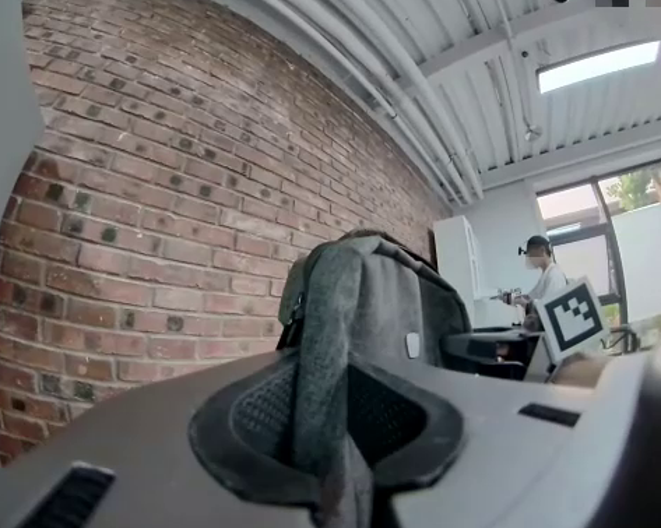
### Is pixel <161, 250> nearer the camera than pixel <471, 189> is?
yep

### How far into the scene is pixel <459, 101>, counting from the camera? Reply in plain English.
From the lens, pixel <459, 101> is about 1.432 m away.

### How far away does pixel <471, 347> sit from the point where this was shot? Reply in plain English.
The distance from the camera to pixel <471, 347> comes out to 0.210 m.

### Compute the depth of pixel <227, 161> in camera coordinates. Reply in plain English.
Seen from the camera, pixel <227, 161> lies at a depth of 0.554 m.

### What's the camera's distance to pixel <327, 91>? Reply in plain English.
The depth of pixel <327, 91> is 0.997 m.

